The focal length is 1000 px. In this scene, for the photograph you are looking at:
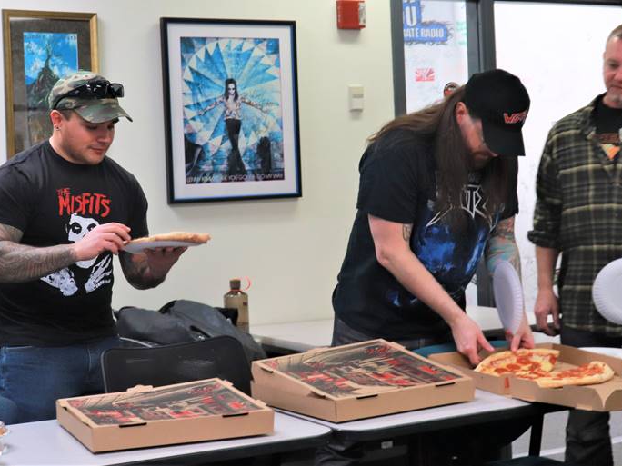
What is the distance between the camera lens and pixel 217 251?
4.31 meters

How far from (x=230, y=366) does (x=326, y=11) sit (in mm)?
2218

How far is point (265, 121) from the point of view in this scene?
4357 millimetres

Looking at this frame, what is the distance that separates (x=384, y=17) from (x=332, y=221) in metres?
0.97

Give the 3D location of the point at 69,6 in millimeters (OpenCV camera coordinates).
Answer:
(-952, -893, 3976)

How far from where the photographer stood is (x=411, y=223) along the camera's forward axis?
106 inches

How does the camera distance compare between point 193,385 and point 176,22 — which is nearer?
point 193,385

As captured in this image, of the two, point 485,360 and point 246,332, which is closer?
point 485,360

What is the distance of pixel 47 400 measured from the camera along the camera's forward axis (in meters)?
2.89

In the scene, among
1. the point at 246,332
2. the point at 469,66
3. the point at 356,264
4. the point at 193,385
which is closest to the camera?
the point at 193,385

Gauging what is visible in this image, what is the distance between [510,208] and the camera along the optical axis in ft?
9.62

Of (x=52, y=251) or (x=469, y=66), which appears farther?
(x=469, y=66)

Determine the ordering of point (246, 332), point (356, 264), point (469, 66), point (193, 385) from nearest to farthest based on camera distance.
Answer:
point (193, 385) < point (356, 264) < point (246, 332) < point (469, 66)

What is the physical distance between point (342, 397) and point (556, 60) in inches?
147

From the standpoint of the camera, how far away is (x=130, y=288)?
4.13 m

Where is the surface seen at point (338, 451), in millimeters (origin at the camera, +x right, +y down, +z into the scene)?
(65, 510, 2341)

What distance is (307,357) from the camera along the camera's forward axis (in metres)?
2.59

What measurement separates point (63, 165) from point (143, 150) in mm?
1204

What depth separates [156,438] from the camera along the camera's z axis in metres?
2.08

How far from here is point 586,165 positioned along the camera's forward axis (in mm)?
3252

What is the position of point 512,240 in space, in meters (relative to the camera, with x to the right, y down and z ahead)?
(0.60, 0.02, 2.97)

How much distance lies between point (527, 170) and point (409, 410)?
3458 millimetres

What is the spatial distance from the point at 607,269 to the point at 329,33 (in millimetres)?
1966
